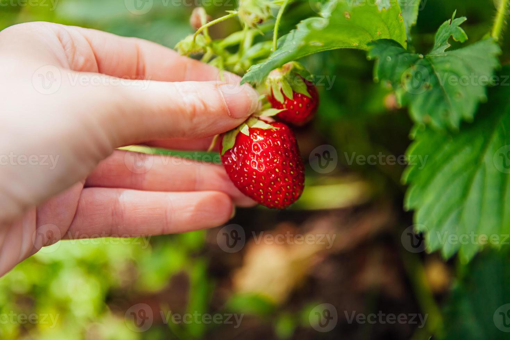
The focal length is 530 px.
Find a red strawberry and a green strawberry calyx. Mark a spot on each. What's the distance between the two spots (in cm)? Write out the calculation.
Red strawberry: pixel (264, 163), depth ≈ 19.4 cm
Green strawberry calyx: pixel (244, 130), depth ≈ 19.4 cm
Difference in the image plane ≈ 1.4 cm
Depth difference = 19.4 − 19.4 = 0.0 cm
Total distance = √(difference in the image plane² + depth difference²) = √(1.4² + 0.0²) = 1.4 cm
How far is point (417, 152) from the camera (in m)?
0.190
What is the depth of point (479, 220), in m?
0.185
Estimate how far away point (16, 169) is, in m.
0.162
